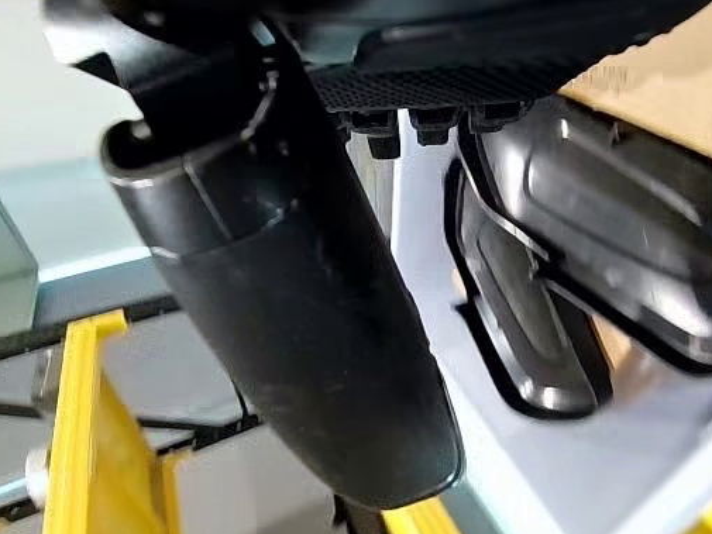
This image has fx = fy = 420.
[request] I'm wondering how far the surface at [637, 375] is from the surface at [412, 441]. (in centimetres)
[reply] 37.8 cm
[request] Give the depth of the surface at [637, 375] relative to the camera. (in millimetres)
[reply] 370 mm
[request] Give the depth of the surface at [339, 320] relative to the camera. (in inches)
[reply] 2.7 in
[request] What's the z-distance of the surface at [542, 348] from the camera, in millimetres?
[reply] 413 mm
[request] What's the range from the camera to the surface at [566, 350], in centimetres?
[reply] 39.5 cm
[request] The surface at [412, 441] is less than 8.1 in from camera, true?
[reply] yes
